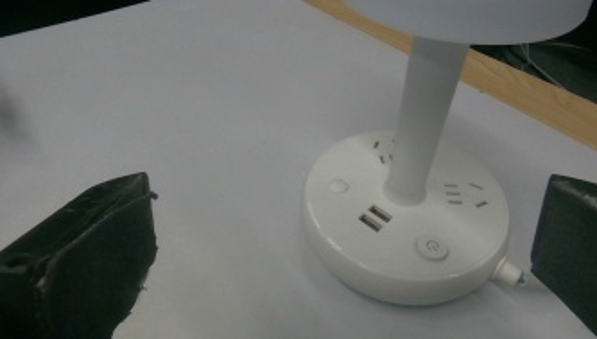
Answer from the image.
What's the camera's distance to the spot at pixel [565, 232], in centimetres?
about 7.8 centimetres
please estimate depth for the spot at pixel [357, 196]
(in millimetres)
about 223 millimetres
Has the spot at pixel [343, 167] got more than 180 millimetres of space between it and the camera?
yes
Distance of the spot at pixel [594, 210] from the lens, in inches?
about 2.8 inches
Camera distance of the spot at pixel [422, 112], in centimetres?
about 17.7 centimetres
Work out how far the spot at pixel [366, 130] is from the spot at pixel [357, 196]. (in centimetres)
about 10.2 centimetres
